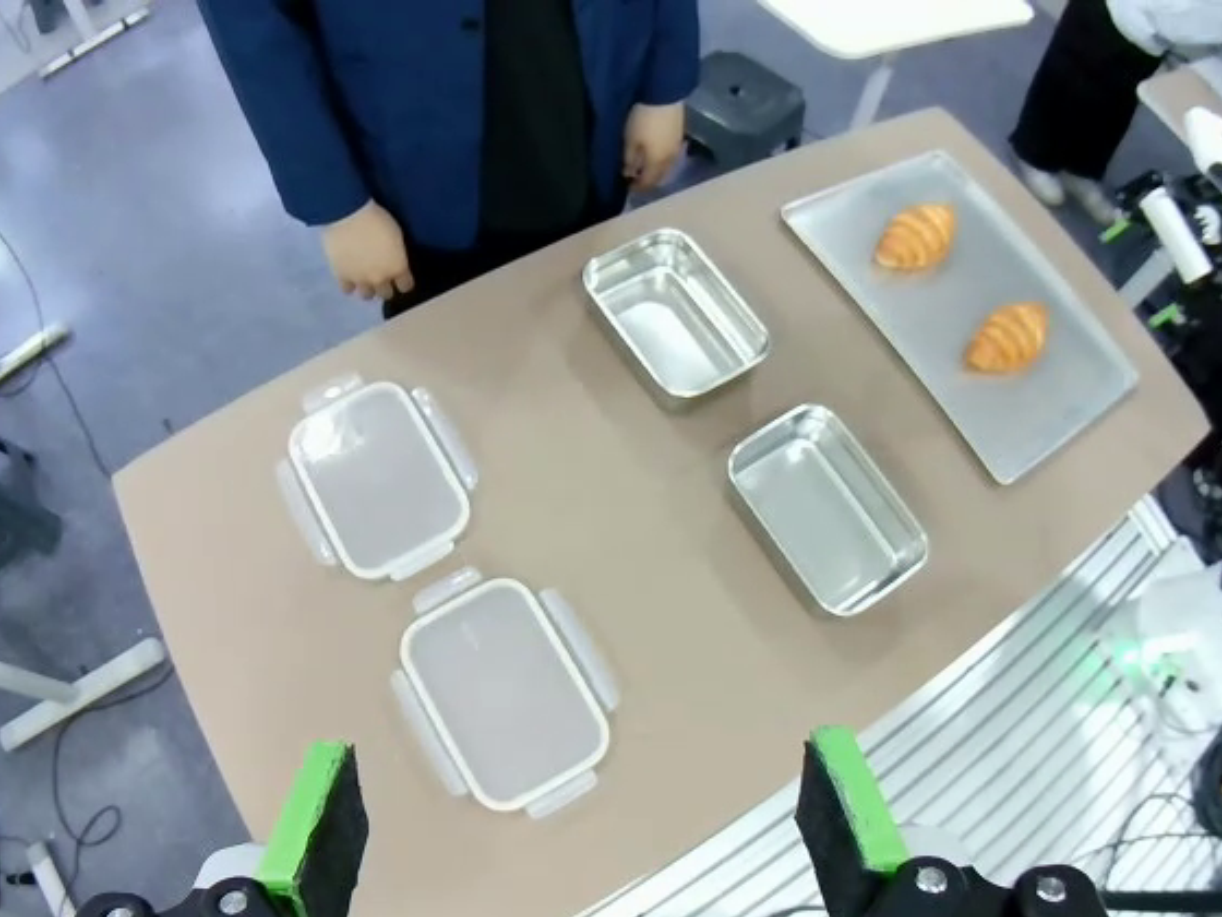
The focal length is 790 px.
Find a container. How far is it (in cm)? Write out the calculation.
Position in the image: (686, 328)
Opposite edges: (622, 246), (725, 384)
Apparent size = √((725 - 622)² + (384 - 246)²) = 172 px
Actual size ≈ 18.0 cm
Depth = focal length · actual size / apparent size = 790 · 18.0 / 172 = 82.7 cm
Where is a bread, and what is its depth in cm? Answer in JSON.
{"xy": [915, 241], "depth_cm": 81.9}
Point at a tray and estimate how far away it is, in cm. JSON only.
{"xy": [1015, 420], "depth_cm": 78.9}
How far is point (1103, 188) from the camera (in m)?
2.135
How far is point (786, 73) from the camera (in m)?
2.213
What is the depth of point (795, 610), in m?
0.712
